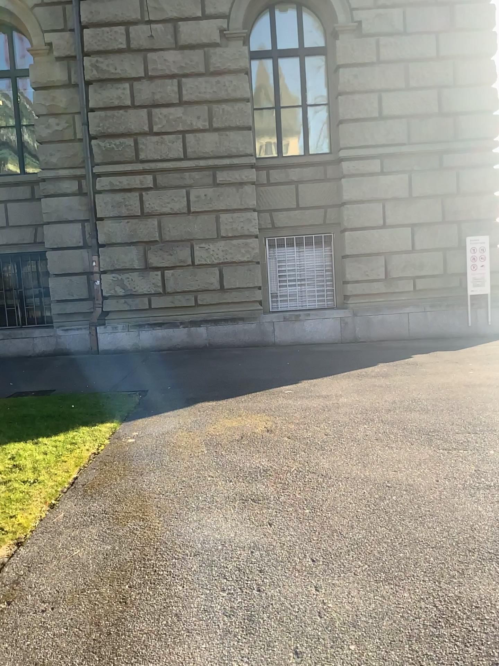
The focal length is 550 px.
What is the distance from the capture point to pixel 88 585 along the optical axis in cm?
261

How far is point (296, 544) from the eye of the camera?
2.88 metres

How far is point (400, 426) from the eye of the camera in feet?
15.9

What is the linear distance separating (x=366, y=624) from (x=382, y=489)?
1359mm

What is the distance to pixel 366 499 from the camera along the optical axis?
3.39 metres

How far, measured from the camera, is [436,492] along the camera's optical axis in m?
3.45

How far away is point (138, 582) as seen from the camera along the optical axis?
2.60 meters

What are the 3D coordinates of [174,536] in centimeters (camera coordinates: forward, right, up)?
(304, -41, -116)

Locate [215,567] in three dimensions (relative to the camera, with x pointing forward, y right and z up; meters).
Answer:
(2.70, -0.16, -1.18)

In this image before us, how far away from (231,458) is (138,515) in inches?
44.6

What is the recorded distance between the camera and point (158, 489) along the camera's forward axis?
3.73 metres

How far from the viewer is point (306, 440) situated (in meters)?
4.68

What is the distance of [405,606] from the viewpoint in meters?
2.34

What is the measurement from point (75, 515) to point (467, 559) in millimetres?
2228

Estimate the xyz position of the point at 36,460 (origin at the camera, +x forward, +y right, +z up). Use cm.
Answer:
(436, -167, -106)
